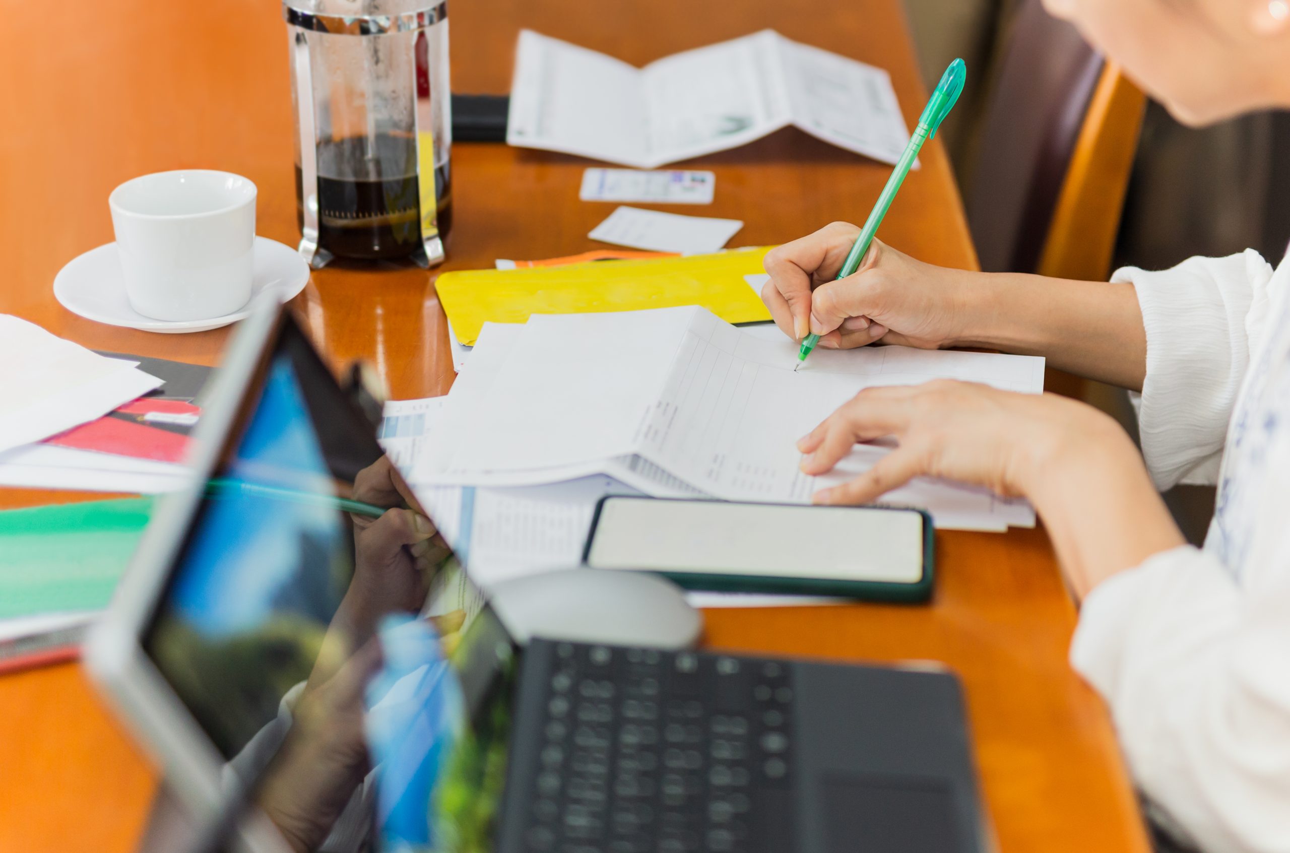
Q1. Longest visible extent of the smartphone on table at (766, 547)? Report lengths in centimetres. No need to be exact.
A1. 14 cm

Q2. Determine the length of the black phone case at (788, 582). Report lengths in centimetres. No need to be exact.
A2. 14 cm

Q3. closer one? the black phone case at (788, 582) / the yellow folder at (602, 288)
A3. The black phone case

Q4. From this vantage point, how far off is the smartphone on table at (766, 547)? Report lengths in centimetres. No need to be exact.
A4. 71 cm

